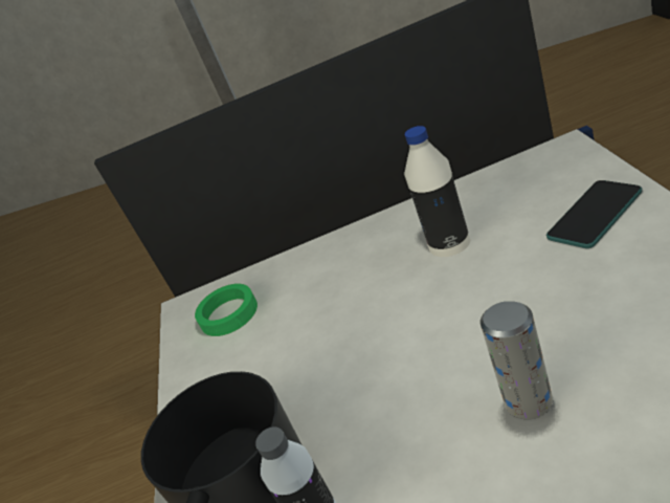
Input: How far do you reckon the pot at pixel (214, 440) is from the can at pixel (517, 359)? (Unit: cm) Number only.
Output: 41.3
Input: Which is farther out, the bottle at pixel (290, 469) or the phone at pixel (594, 214)?
Output: phone
Input: What's farther from the viewpoint: the can at pixel (517, 359) or the pot at pixel (214, 440)?
Output: pot
